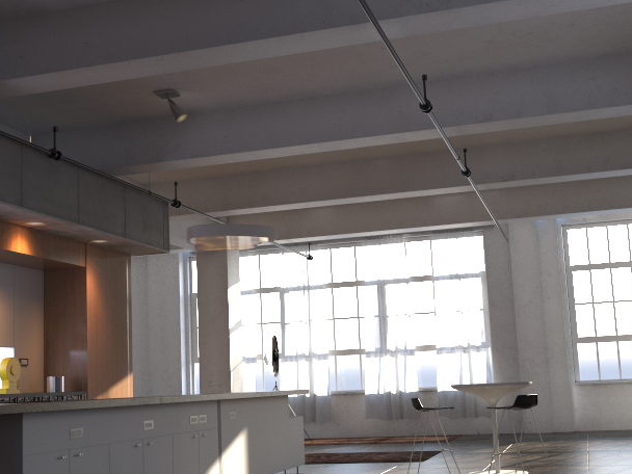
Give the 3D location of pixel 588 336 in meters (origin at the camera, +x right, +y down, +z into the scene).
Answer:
(4.97, 1.81, 16.88)

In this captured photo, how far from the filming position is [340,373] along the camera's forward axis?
58.7 feet

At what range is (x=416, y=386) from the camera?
56.3 feet

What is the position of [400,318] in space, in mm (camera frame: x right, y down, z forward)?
(1616, 1560, 17591)

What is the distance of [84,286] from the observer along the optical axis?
10.3 metres

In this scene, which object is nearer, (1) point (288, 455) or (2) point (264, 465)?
(2) point (264, 465)

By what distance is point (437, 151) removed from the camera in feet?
39.7

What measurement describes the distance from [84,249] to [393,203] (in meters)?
6.18

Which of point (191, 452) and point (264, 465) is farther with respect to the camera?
point (264, 465)

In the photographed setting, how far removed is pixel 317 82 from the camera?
9.15 meters

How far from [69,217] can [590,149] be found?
643 cm

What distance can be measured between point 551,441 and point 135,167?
26.2 ft

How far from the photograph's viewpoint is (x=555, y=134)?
11562 millimetres

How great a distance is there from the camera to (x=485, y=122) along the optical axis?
9.05 meters

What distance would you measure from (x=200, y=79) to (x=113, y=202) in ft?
6.54

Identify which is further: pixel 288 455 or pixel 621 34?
pixel 288 455

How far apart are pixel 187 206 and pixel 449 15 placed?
7273mm

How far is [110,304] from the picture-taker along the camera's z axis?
1081cm

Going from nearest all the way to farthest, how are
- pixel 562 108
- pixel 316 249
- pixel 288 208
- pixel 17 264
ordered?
pixel 562 108 → pixel 17 264 → pixel 288 208 → pixel 316 249

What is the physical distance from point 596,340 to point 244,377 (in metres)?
6.72

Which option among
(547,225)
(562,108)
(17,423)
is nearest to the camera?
(17,423)

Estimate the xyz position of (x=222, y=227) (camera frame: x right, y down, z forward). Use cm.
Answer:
(-101, -11, 1000)

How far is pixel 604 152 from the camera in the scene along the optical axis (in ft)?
37.8
